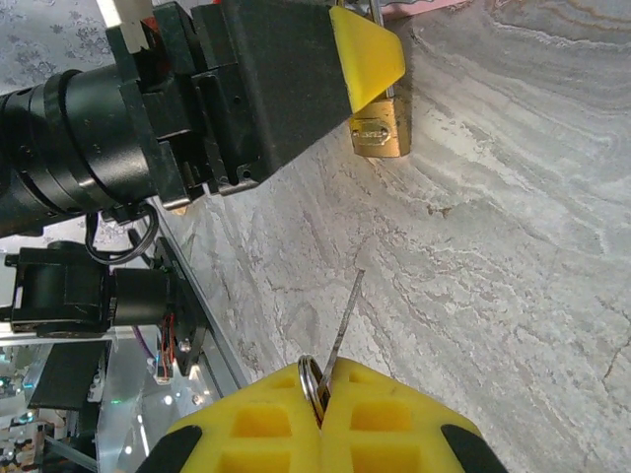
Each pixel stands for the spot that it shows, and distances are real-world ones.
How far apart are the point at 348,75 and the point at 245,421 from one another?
11.2 centimetres

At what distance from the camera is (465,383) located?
0.14 metres

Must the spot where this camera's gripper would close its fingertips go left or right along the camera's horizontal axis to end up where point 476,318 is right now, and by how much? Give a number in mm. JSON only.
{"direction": "right", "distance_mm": 58}

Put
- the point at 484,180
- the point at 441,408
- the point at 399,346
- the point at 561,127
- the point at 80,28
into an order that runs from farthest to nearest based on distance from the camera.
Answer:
1. the point at 80,28
2. the point at 399,346
3. the point at 484,180
4. the point at 561,127
5. the point at 441,408

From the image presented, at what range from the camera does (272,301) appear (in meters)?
0.26

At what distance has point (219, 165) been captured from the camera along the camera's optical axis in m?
0.14

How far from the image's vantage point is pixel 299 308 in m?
0.24

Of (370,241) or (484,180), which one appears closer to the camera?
(484,180)

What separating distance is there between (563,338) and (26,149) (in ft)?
0.66

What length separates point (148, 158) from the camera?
124 mm

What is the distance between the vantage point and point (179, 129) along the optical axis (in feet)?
0.40

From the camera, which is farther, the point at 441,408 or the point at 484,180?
the point at 484,180

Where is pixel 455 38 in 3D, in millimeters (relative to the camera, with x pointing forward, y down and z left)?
(160, -83, -58)

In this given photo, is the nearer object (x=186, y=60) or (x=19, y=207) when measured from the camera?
(x=186, y=60)

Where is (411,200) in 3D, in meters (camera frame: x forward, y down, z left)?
(0.172, -0.016, -0.042)

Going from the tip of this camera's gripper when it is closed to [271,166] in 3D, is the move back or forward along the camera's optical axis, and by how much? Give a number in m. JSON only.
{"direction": "forward", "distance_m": 0.045}

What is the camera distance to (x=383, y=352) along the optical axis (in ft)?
0.58

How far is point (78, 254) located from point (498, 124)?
0.37 m

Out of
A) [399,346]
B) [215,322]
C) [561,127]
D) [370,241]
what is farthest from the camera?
[215,322]

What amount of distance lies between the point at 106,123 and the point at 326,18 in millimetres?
88

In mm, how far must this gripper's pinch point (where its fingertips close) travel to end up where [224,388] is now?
252

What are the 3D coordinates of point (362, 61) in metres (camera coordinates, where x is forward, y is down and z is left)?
(0.135, -0.062, -0.016)

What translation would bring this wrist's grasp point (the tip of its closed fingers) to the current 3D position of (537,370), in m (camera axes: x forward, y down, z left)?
(0.029, 0.007, -0.070)

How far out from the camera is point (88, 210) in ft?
0.54

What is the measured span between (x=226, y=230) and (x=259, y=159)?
210 millimetres

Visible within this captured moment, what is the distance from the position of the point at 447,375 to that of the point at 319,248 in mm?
102

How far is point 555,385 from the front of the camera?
11.8cm
